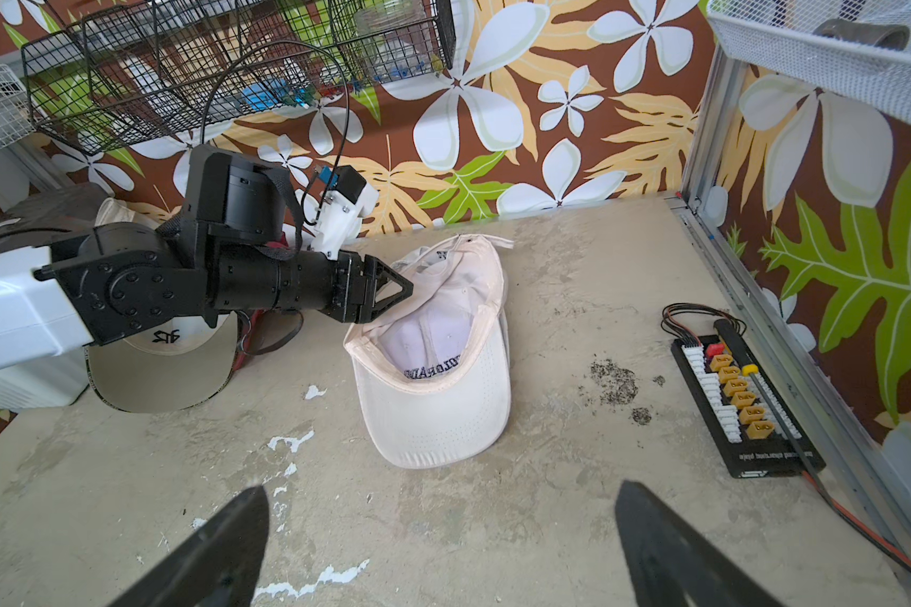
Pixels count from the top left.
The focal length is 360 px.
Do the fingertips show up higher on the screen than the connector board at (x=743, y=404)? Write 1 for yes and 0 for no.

0.

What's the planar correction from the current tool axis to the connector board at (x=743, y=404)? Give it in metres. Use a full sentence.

The sideways and vertical offset from the gripper's axis to the connector board at (x=743, y=404) is 0.29 metres to the right and 0.15 metres down.

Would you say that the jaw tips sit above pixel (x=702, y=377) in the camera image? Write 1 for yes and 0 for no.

0.

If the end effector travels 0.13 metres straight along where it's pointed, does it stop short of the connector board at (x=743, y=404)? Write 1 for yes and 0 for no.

1

